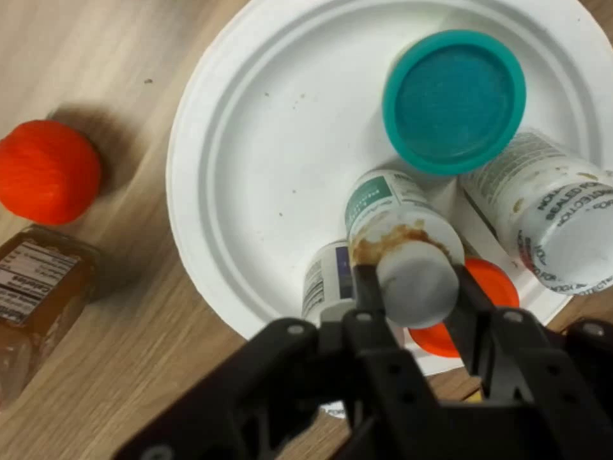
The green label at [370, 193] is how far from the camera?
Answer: Roughly 19.7 cm.
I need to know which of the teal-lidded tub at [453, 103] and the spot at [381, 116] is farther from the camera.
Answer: The spot at [381, 116].
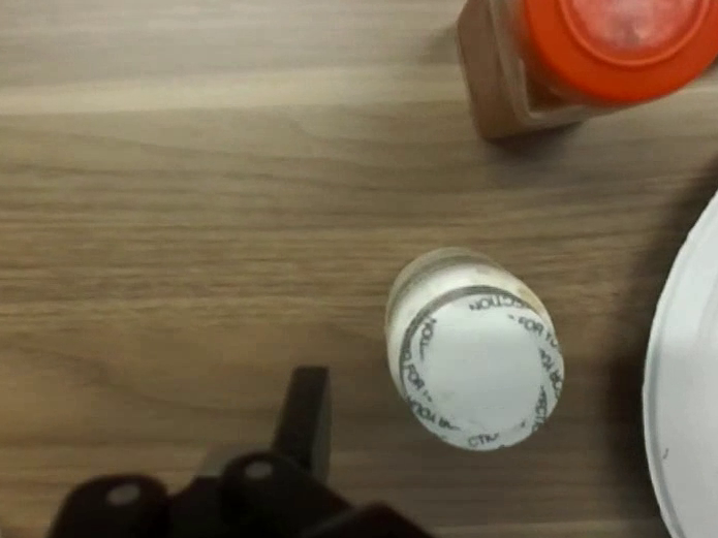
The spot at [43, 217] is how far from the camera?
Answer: Roughly 26.4 cm.
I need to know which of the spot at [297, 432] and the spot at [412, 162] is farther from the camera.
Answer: The spot at [412, 162].
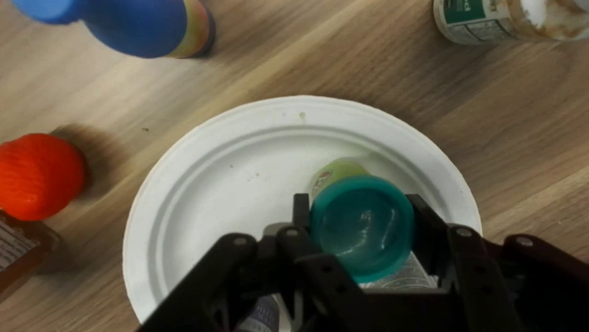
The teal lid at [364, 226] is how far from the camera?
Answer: Roughly 15.6 cm.
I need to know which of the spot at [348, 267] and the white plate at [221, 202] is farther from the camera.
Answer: The white plate at [221, 202].
